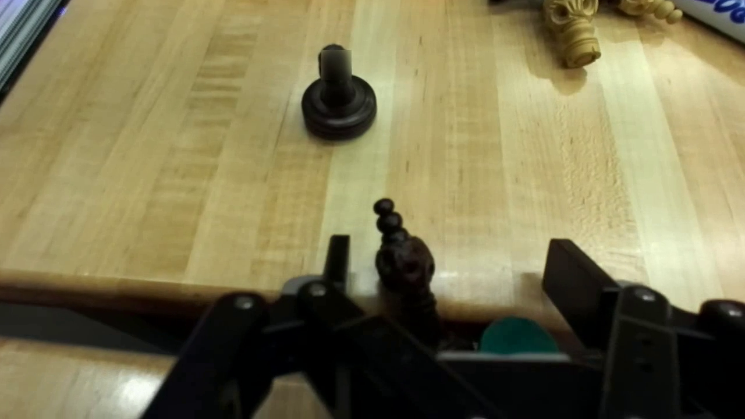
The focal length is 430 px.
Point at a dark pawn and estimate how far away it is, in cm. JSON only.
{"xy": [339, 111], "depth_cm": 19.7}
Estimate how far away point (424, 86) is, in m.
0.221
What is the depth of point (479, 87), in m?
0.220
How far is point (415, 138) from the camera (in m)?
0.206
